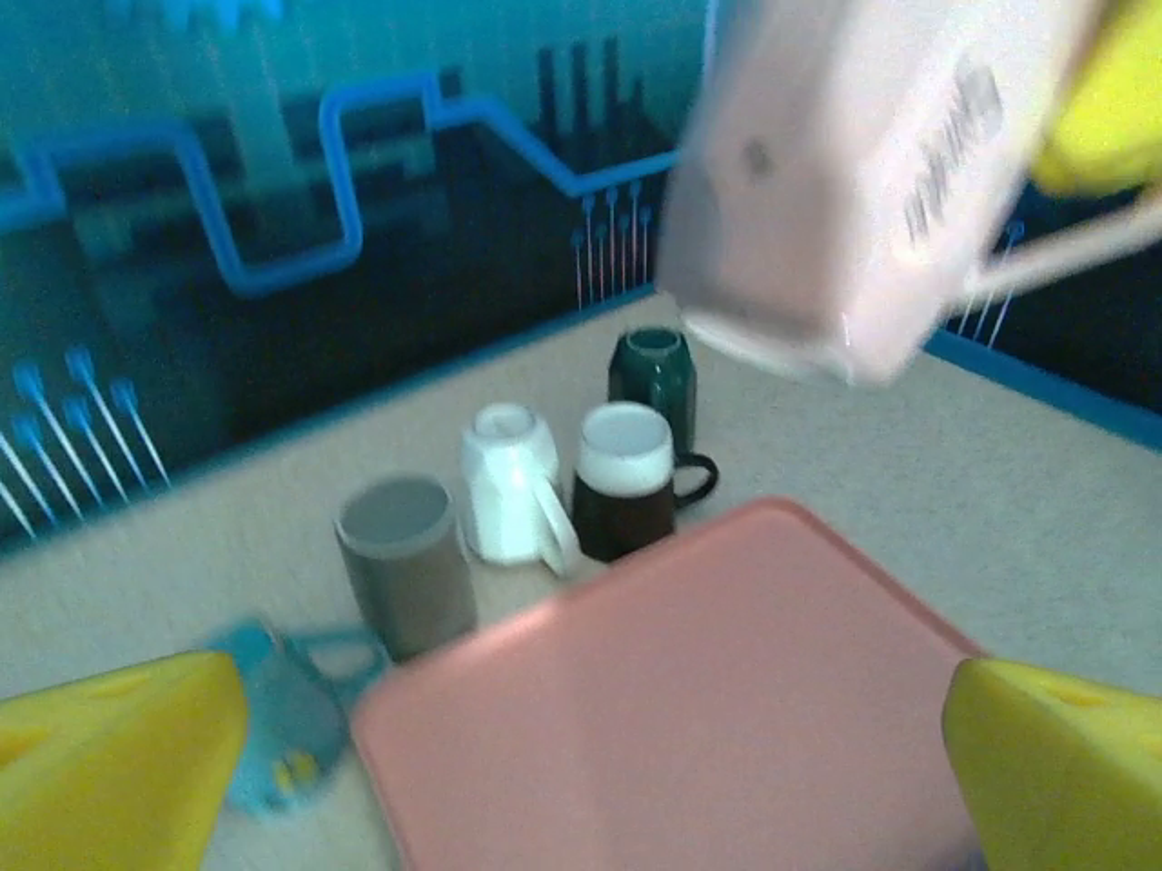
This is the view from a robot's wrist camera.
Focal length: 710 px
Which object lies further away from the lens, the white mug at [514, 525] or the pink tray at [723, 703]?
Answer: the white mug
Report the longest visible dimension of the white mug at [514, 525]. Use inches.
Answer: 4.8 inches
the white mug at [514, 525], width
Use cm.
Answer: 7.0 centimeters
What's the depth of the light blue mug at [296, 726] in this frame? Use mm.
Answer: 388 millimeters
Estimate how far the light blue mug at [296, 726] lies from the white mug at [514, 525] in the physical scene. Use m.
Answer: 0.199 meters
